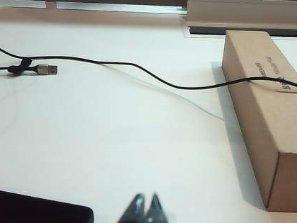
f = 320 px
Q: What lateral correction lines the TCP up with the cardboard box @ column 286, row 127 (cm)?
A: 10.5 cm right.
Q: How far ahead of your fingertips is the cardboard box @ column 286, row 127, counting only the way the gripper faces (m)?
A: 0.169 m.
